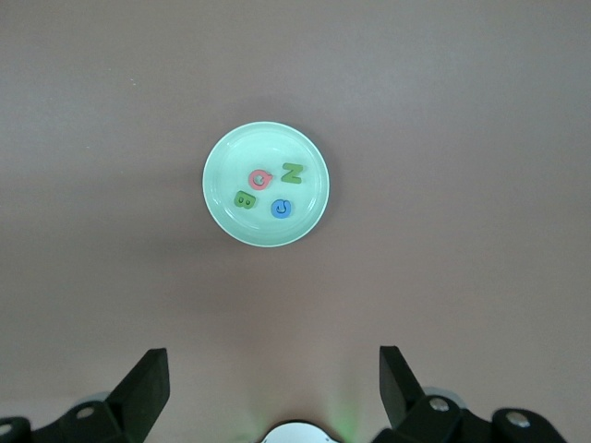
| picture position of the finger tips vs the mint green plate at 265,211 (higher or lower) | lower |
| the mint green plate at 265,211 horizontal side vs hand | left |
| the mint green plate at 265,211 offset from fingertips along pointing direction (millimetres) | 434 |
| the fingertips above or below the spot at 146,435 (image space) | above |
